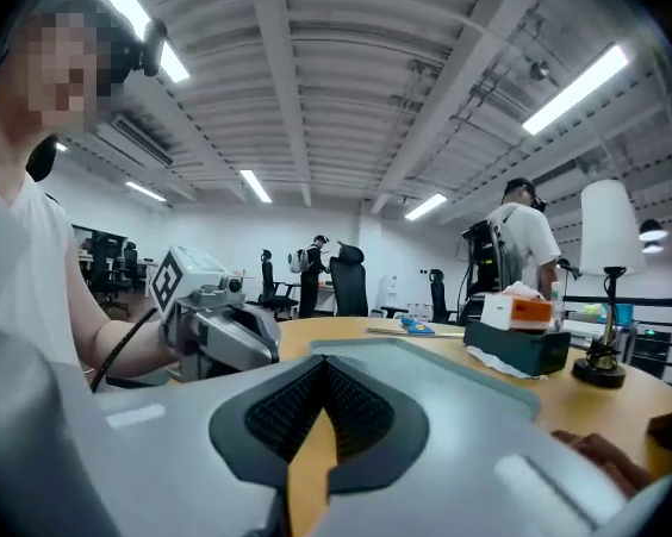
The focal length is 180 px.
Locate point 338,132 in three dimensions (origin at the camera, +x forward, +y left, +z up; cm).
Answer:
(212.3, -5.8, 186.6)

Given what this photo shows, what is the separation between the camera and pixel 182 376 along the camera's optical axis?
153 mm

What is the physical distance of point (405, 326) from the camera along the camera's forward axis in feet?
2.074

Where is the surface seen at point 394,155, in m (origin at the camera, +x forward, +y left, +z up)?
(2.480, -0.937, 1.766)

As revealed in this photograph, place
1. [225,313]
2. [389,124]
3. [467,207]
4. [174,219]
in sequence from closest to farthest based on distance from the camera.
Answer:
[225,313] < [389,124] < [467,207] < [174,219]

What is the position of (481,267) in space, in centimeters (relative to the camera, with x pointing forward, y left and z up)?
(84.5, -80.6, 0.6)

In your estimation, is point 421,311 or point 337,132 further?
point 421,311

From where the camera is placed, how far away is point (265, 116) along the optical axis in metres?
1.757

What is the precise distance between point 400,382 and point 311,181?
3.928 meters

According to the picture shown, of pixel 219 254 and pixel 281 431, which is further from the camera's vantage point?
pixel 219 254

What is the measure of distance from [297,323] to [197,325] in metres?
0.405

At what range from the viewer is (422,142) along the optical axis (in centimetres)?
179.3

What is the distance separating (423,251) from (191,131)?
5182mm

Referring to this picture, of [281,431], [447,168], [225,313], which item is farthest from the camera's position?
[447,168]

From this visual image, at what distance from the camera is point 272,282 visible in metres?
2.504

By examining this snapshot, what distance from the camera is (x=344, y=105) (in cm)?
164.3

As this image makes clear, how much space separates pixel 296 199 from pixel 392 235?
8.256ft

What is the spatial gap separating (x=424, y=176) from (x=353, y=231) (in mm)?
1954

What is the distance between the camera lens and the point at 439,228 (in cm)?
439.0

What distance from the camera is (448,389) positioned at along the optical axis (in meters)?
0.214

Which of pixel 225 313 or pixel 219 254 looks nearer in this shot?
pixel 225 313

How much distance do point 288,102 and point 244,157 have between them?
5.293 ft

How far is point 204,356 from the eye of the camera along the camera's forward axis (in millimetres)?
151
